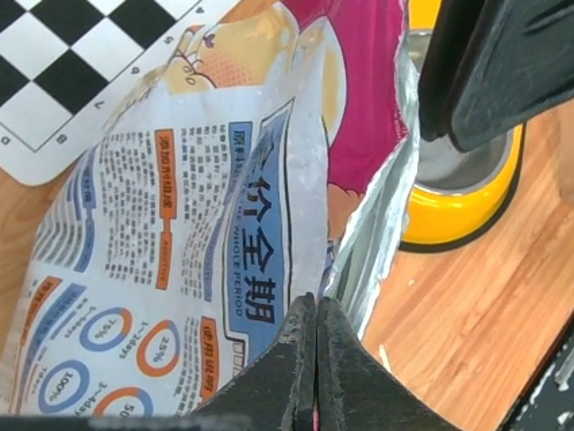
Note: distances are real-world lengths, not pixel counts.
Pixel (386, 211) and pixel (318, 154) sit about 0.03 meters from each other.
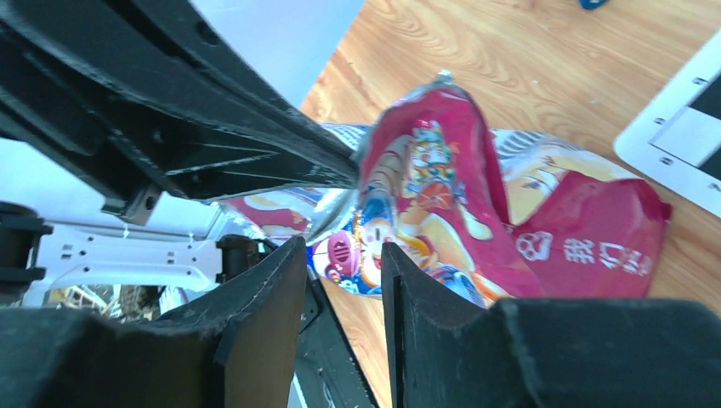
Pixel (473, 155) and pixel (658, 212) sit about 0.21 meters from each other.
